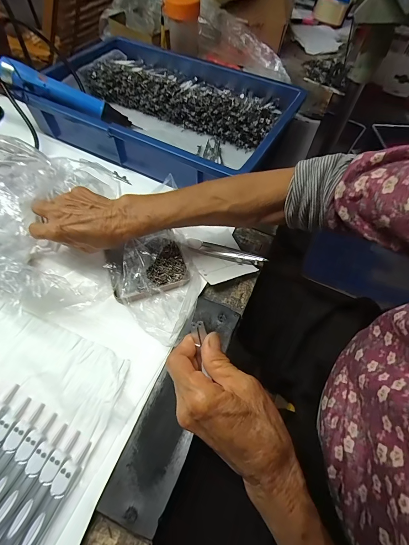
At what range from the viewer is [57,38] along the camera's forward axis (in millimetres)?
1266

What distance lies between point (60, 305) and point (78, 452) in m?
0.153

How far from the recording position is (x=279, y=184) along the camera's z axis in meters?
0.287

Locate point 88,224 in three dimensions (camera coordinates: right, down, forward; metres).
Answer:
(-0.127, -0.053, 0.302)

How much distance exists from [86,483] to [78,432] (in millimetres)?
41

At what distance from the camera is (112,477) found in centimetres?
23.7

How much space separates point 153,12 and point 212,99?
18.73 inches

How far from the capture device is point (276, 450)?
176mm

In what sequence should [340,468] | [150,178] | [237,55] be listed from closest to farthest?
[340,468] < [150,178] < [237,55]

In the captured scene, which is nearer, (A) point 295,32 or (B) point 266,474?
(B) point 266,474

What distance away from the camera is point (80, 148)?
506mm

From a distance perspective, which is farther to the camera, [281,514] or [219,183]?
[219,183]

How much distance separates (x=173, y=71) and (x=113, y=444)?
0.692 metres

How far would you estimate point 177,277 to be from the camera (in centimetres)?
35.6

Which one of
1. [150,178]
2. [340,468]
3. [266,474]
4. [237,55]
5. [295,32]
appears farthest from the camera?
[295,32]

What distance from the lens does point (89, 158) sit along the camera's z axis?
0.497 meters

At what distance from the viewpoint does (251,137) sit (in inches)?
19.23

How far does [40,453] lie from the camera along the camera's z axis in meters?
0.244

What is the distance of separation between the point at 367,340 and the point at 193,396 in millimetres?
217

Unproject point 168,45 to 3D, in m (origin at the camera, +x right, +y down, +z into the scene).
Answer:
(-0.090, -0.562, 0.683)

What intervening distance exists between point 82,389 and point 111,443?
0.058 meters

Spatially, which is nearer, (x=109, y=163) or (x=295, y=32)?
(x=109, y=163)

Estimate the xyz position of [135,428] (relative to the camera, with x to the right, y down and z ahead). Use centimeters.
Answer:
(-6.4, 14.5, 25.7)
